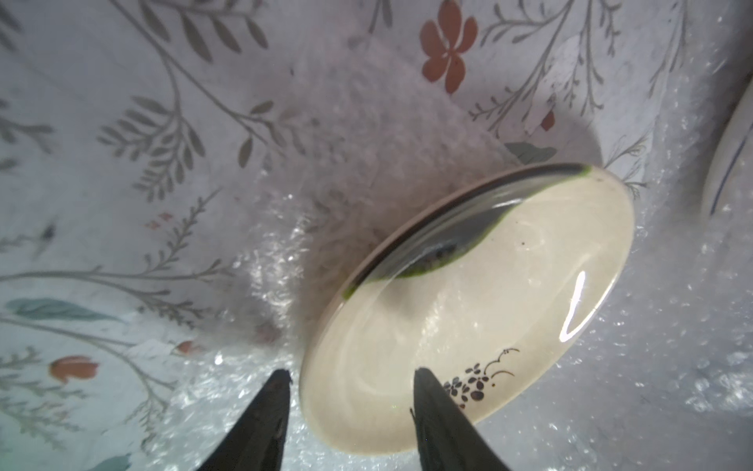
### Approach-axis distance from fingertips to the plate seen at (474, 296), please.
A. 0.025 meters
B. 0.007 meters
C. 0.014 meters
A.

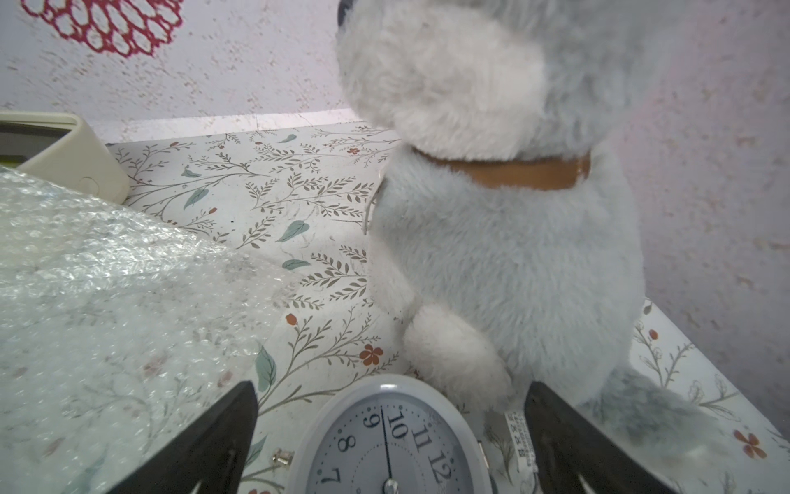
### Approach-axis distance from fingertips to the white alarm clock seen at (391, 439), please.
0.012 meters

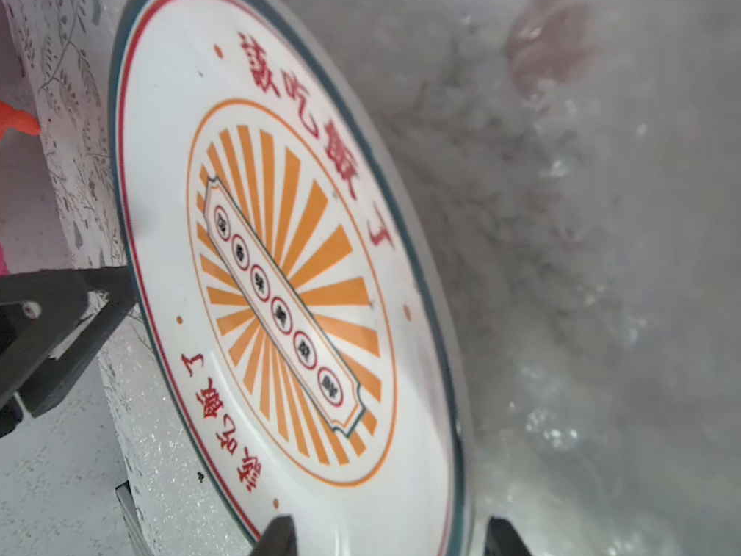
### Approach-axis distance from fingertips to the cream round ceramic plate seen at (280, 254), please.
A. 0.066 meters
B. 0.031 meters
A.

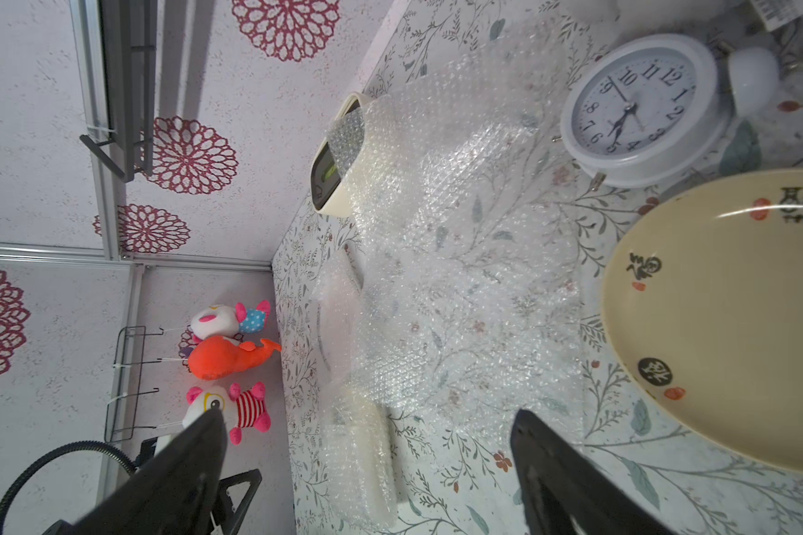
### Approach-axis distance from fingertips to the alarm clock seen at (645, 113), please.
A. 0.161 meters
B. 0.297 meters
A.

